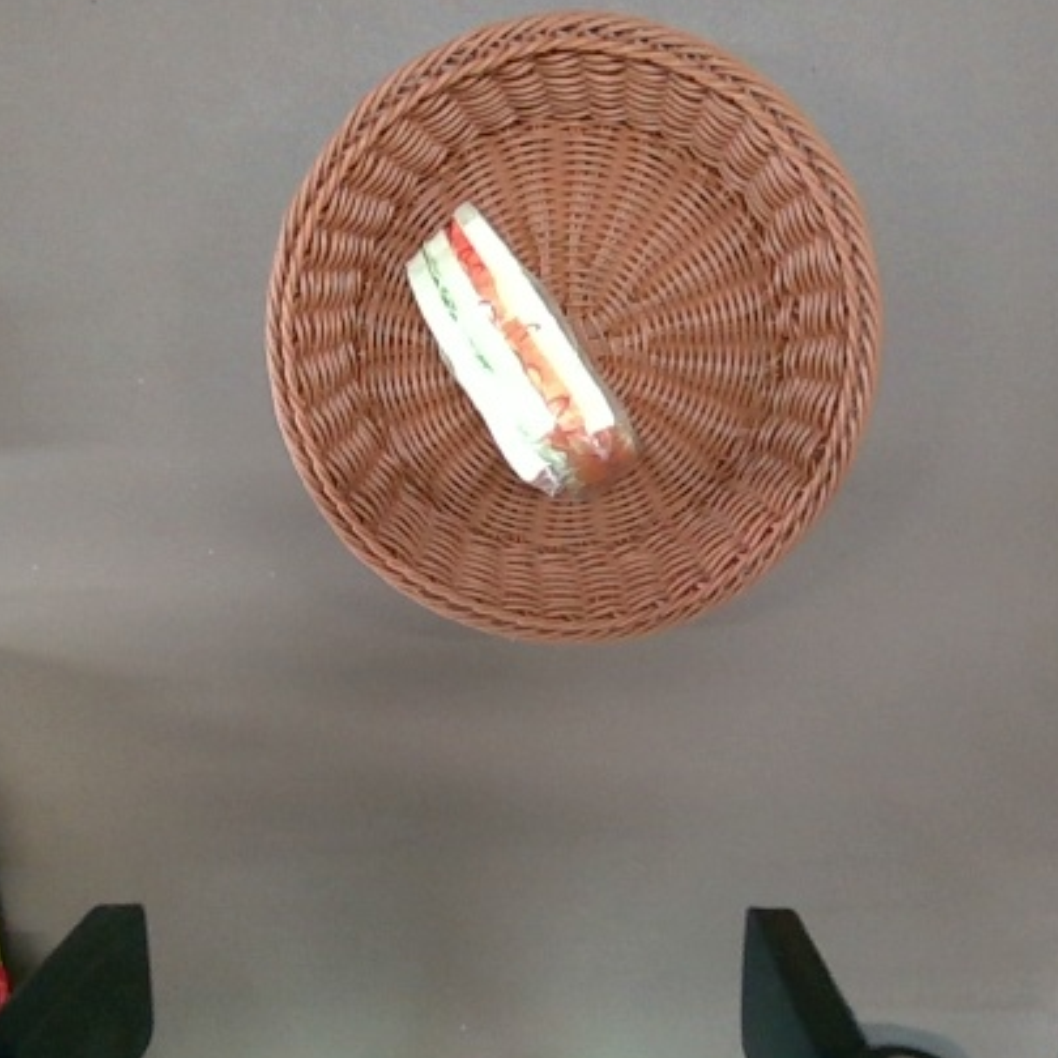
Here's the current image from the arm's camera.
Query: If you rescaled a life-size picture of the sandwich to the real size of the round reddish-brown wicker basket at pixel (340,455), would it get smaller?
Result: no
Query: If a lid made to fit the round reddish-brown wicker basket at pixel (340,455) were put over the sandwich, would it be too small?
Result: no
